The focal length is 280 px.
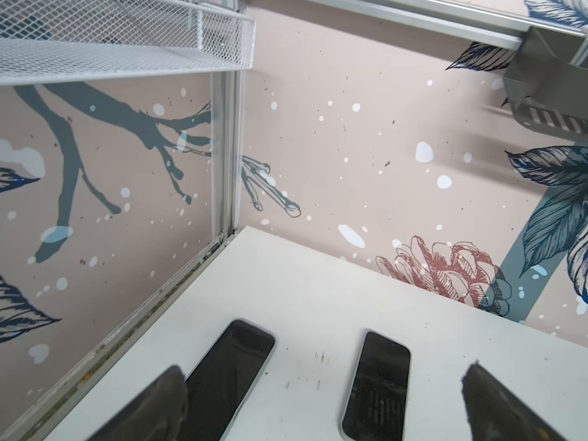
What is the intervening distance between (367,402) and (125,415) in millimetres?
343

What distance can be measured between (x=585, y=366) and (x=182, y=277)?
2.385ft

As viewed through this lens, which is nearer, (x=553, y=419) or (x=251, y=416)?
(x=251, y=416)

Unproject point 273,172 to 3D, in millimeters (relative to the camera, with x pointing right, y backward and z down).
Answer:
(-37, -565, -89)

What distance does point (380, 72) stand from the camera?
42.7 cm

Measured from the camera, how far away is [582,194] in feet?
1.30

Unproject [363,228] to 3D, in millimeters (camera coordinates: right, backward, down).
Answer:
(141, -548, 15)

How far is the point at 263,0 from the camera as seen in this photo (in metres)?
0.43

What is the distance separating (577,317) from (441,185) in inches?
13.86

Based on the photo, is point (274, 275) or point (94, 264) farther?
point (274, 275)

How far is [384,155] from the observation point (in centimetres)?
47.9

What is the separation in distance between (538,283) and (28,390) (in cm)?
76.0

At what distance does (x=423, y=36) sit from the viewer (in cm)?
38.7

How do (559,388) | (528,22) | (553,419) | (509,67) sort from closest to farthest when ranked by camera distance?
(528,22) < (509,67) < (553,419) < (559,388)

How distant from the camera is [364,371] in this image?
1.230 feet

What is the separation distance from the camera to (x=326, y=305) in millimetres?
475

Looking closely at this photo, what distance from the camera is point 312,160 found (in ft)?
1.73

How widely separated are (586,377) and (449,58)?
0.53 metres

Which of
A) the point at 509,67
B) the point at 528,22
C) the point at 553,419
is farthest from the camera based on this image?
the point at 553,419

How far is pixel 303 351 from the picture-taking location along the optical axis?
0.40 metres

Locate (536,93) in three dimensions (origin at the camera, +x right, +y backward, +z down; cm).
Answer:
(23.8, -25.1, -11.7)

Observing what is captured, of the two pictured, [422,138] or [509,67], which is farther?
[422,138]

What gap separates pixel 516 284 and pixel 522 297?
0.03 metres
